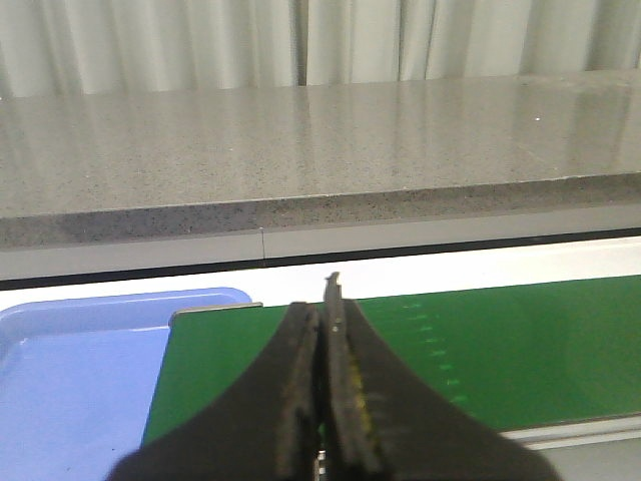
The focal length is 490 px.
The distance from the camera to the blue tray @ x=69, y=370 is 47cm.
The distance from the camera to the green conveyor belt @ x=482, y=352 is 38cm.
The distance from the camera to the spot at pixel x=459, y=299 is 44cm.
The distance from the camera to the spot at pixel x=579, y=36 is 124cm.
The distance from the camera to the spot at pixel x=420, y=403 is 7cm.
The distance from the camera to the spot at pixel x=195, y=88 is 121cm.
